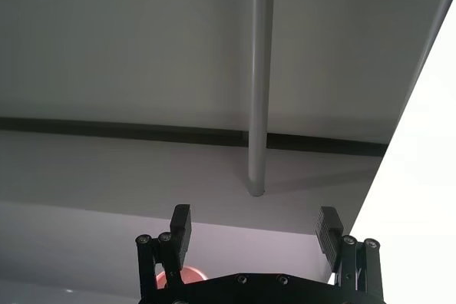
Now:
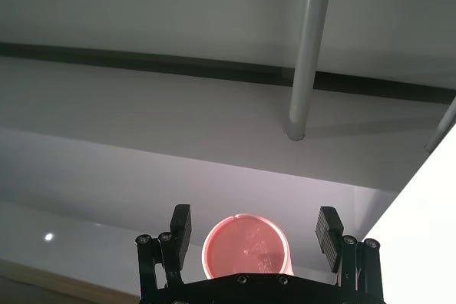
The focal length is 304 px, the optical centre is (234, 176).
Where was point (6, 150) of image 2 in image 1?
out of view
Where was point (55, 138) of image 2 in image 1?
[27, 205]
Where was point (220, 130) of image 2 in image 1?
[187, 190]
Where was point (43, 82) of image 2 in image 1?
[17, 152]
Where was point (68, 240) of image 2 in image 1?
out of view
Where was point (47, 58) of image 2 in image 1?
[23, 129]
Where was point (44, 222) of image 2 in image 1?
[8, 292]
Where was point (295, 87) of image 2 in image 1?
[250, 146]
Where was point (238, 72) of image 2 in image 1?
[203, 136]
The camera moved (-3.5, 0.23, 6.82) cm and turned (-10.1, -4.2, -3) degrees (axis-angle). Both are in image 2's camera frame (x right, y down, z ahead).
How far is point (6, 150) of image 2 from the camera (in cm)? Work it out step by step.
In image 1: out of view, so can't triangulate
Estimated depth ~ 96.2 cm
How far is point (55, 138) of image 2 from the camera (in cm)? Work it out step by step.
In image 1: (27, 205)
Lens distortion: small
Without the rotation = (27, 205) rotated by (10.1, 4.2, 3) degrees = (58, 141)
Parallax in x = 58 - 55 = 3 px, too small to triangulate
Estimated depth ~ 85.3 cm
